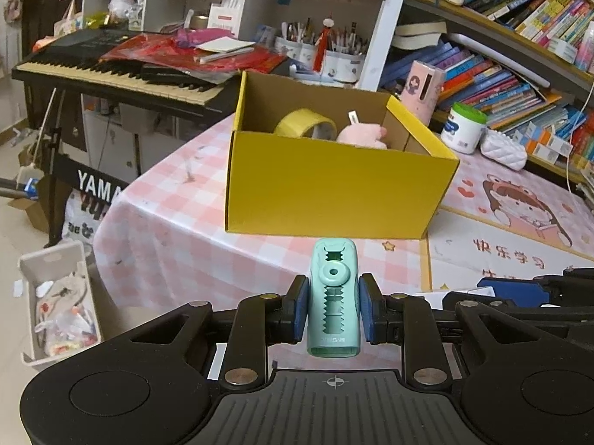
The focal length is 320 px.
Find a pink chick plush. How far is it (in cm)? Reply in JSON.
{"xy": [363, 135], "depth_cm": 45.7}
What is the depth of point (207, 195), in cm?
37.3
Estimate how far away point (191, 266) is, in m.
0.35
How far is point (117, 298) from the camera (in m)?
0.42
